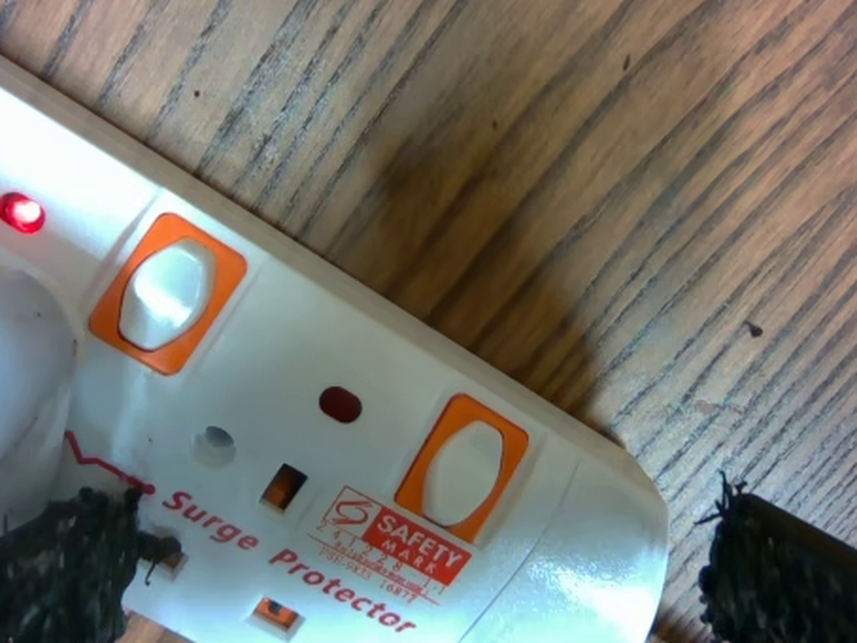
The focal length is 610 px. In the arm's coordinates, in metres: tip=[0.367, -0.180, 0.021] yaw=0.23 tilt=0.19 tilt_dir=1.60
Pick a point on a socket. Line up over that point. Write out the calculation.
Socket: at (395, 438)
Spot straight below the gripper: (422, 500)
Offset right in the image: about -0.005 m
Offset up in the image: about 0.010 m
Image right, in the arm's axes = (cos(yaw), sin(yaw)) = (cos(0.23), sin(0.23)) = (0.974, 0.228)
Image up, in the arm's axes = (-sin(yaw), cos(yaw)) = (-0.228, 0.974)
Move = offset right * image right + offset up * image up = -0.005 * (0.974, 0.228) + 0.010 * (-0.228, 0.974) = (-0.007, 0.009) m
Target = tip + move = (0.367, -0.180) + (-0.007, 0.009) = (0.360, -0.171) m
Length of the move = sqrt((-0.007)^2 + 0.009^2) = 0.011 m
Lined up already (within 0.02 m)? 0.011 < 0.02, so yes
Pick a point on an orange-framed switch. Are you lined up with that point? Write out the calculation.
Orange-framed switch: at (168, 293)
Spot straight below the gripper: (422, 500)
Offset right in the image: about -0.039 m
Offset up in the image: about 0.035 m
Image right, in the arm's axes = (cos(yaw), sin(yaw)) = (cos(0.23), sin(0.23)) = (0.974, 0.228)
Image up, in the arm's axes = (-sin(yaw), cos(yaw)) = (-0.228, 0.974)
Move = offset right * image right + offset up * image up = -0.039 * (0.974, 0.228) + 0.035 * (-0.228, 0.974) = (-0.046, 0.025) m
Target = tip + move = (0.367, -0.180) + (-0.046, 0.025) = (0.321, -0.155) m
Length of the move = sqrt((-0.046)^2 + 0.025^2) = 0.052 m
Lined up (within 0.02 m)? 0.052 >= 0.02, so no
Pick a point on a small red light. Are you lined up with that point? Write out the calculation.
Small red light: at (17, 212)
Spot straight below the gripper: (422, 500)
Offset right in the image: about -0.060 m
Offset up in the image: about 0.048 m
Image right, in the arm's axes = (cos(yaw), sin(yaw)) = (cos(0.23), sin(0.23)) = (0.974, 0.228)
Image up, in the arm's axes = (-sin(yaw), cos(yaw)) = (-0.228, 0.974)
Move = offset right * image right + offset up * image up = -0.060 * (0.974, 0.228) + 0.048 * (-0.228, 0.974) = (-0.069, 0.033) m
Target = tip + move = (0.367, -0.180) + (-0.069, 0.033) = (0.298, -0.147) m
Length of the move = sqrt((-0.069)^2 + 0.033^2) = 0.076 m
Lined up (within 0.02 m)? 0.076 >= 0.02, so no
